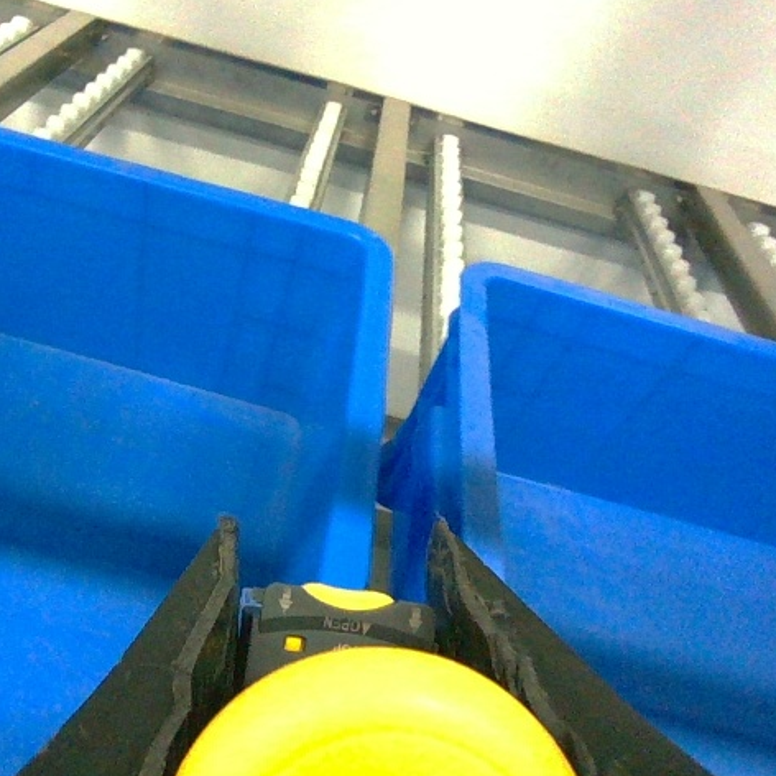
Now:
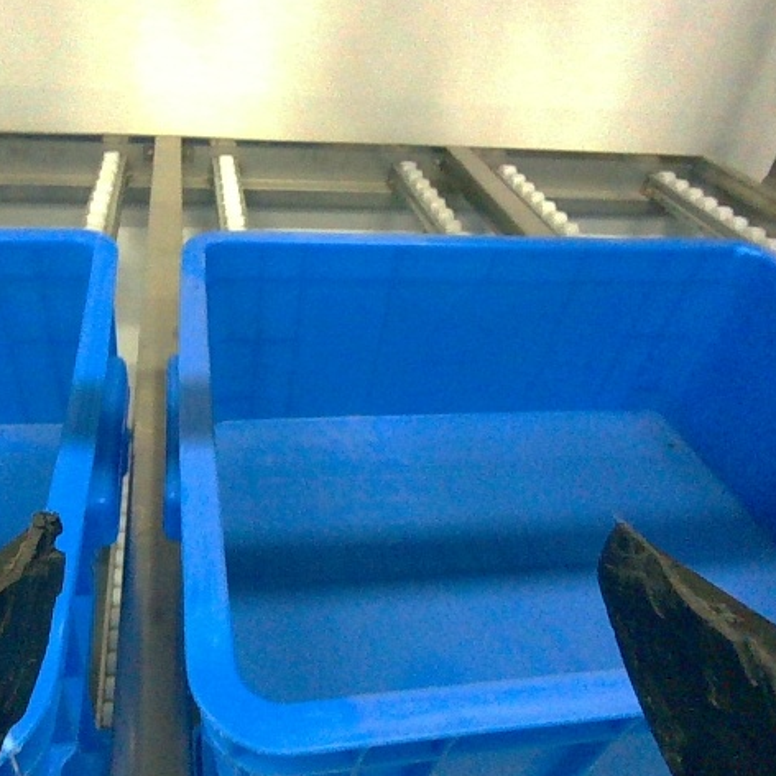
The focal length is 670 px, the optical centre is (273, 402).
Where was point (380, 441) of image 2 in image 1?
[577, 522]
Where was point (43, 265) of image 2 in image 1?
[305, 251]
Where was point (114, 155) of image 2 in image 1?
[337, 107]
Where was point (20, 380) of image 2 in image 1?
[231, 352]
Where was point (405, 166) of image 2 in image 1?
[641, 196]
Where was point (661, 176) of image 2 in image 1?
out of view
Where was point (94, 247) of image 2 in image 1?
[369, 250]
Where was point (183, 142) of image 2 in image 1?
[411, 111]
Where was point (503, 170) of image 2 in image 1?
[753, 228]
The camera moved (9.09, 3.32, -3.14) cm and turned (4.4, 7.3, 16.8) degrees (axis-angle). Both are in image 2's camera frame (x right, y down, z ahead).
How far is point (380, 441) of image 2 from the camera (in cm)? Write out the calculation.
Match in image 1: (577, 522)
Lens distortion: small
With the camera's turn undone = (577, 522) rotated by (-4.4, -7.3, -16.8) degrees = (511, 490)
Disparity in x = 511 - 380 = 131 px
Pixels from centre = 511 - 273 = 238 px
Depth = (focal length * move right - pixels from centre * move ahead) / disparity = (670 * 9.09 - 238 * (-3.14)) / 131 = (6090.3 - (-747.32)) / 131 = 6837.62 / 131 = 52.2 cm
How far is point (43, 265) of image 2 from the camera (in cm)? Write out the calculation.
Match in image 1: (305, 251)
Lens distortion: small
With the camera's turn undone = (305, 251) rotated by (-4.4, -7.3, -16.8) degrees = (184, 312)
Disparity in x = 184 - 43 = 141 px
Pixels from centre = 184 - 273 = -89 px
Depth = (focal length * move right - pixels from centre * move ahead) / disparity = (670 * 9.09 - (-89) * (-3.14)) / 141 = (6090.3 - 279.46) / 141 = 5810.84 / 141 = 41.2 cm
